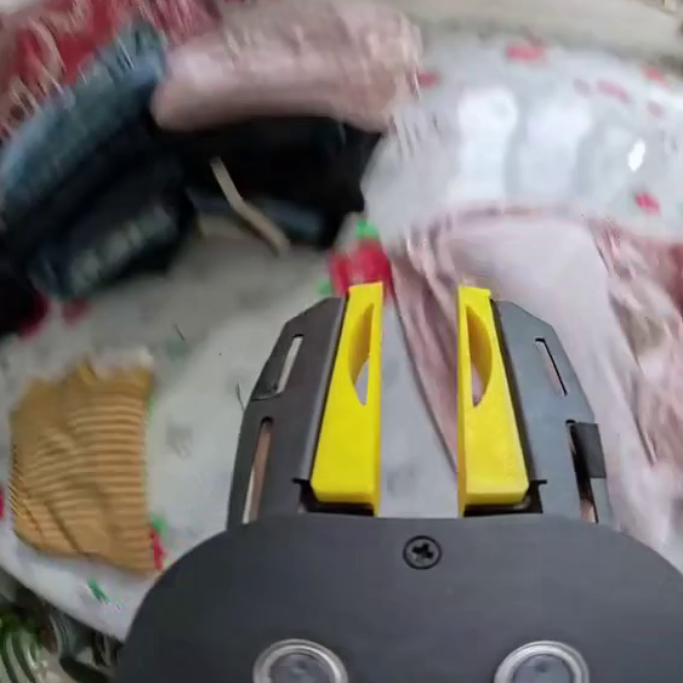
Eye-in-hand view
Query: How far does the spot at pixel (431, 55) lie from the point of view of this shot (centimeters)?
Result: about 95.2 centimeters
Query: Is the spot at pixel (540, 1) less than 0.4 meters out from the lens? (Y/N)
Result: N
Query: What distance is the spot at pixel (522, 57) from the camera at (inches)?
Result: about 35.8 inches
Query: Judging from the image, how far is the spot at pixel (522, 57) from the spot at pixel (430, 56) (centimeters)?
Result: about 40.0 centimeters
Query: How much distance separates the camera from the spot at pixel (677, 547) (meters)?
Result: about 0.247 meters
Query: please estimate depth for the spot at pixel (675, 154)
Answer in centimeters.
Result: about 55.4 centimeters
